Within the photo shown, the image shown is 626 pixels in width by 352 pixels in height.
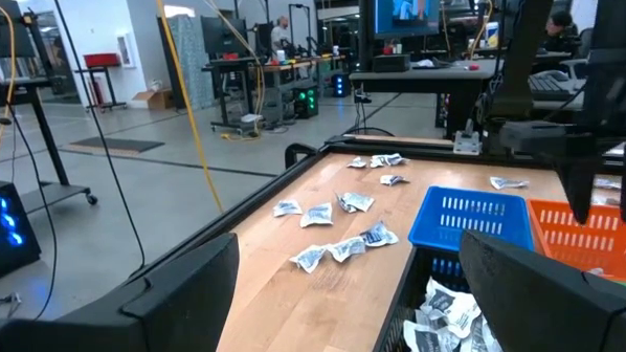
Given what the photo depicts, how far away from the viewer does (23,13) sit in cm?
216.8

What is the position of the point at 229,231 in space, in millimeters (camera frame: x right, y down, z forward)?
(-119, 79, 487)

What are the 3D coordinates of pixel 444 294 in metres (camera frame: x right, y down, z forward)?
(0.115, 0.104, 0.293)

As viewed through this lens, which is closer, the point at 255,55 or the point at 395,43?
the point at 395,43

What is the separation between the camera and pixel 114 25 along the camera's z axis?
4717 millimetres

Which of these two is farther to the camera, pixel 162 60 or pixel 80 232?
pixel 162 60

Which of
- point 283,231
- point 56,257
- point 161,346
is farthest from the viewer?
point 56,257

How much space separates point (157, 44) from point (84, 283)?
14.494ft

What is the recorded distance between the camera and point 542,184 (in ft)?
1.90

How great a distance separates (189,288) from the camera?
75mm

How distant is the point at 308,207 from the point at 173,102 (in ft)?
17.35

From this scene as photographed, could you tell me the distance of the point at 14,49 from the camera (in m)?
2.14

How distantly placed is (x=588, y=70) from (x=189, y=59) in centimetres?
477.9

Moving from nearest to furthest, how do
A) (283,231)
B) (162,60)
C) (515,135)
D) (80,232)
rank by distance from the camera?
(515,135) → (283,231) → (80,232) → (162,60)

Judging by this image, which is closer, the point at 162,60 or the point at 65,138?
the point at 65,138

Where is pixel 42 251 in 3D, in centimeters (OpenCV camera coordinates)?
(-153.6, 43.1, 190.7)

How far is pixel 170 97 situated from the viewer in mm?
5216

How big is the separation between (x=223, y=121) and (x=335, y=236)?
4257mm

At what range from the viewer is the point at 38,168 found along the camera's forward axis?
3.00m

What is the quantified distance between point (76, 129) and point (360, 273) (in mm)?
5282

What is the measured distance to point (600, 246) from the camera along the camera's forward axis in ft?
1.27

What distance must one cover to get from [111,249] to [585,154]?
2131 mm

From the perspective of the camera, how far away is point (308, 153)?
2.552 feet
